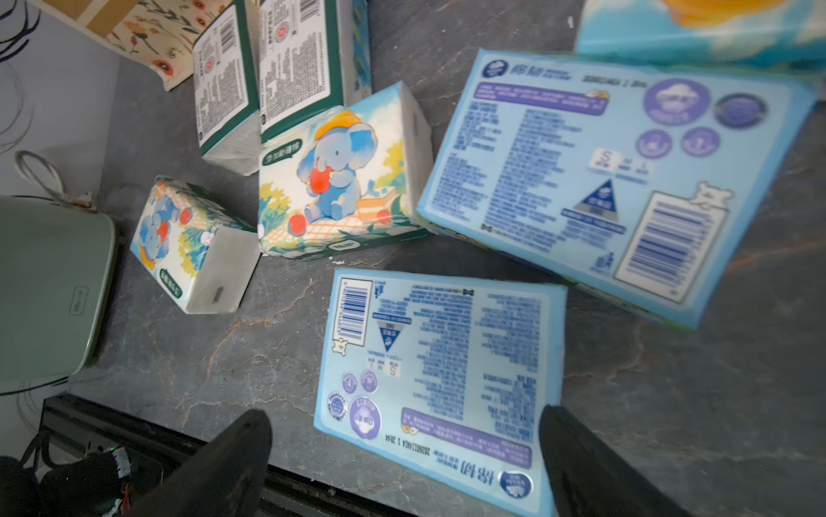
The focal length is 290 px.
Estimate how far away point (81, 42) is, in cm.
57.8
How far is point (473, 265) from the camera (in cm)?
20.9
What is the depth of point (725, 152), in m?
0.110
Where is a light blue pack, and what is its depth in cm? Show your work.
Location: (440, 381)
Edges: (319, 382), (559, 401)
Apparent size = √((559 − 319)² + (401 − 382)²) = 241 px
Actual size ≈ 13.4 cm
Depth = focal length × actual size / apparent size = 290 × 13.4 / 241 = 16.1 cm
